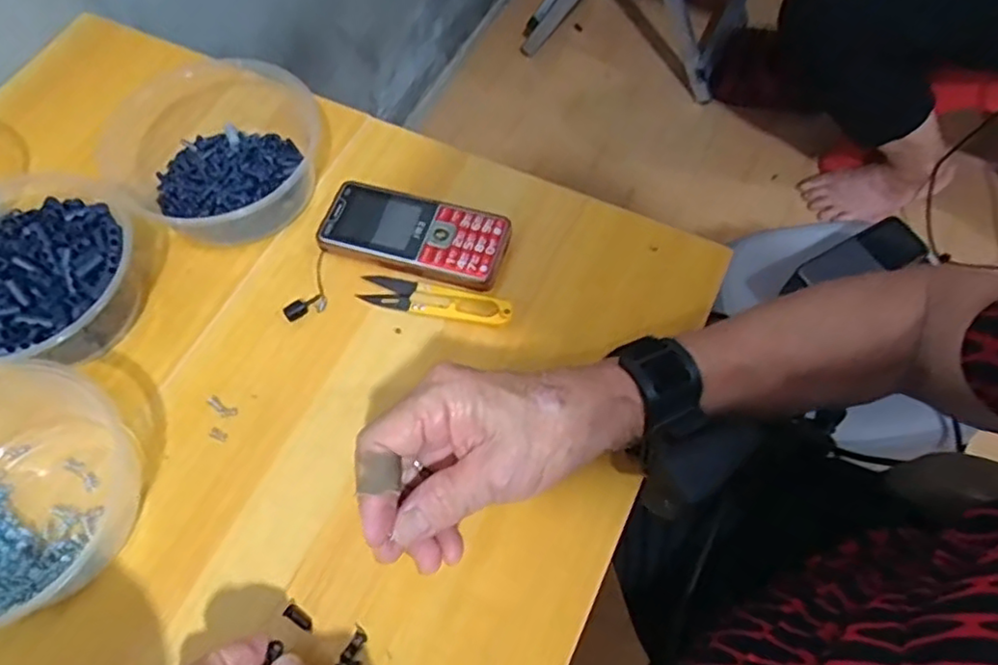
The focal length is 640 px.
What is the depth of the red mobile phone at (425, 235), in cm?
44.7
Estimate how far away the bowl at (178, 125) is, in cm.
48.0
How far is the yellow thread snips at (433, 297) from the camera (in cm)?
43.0
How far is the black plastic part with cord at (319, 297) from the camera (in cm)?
43.8
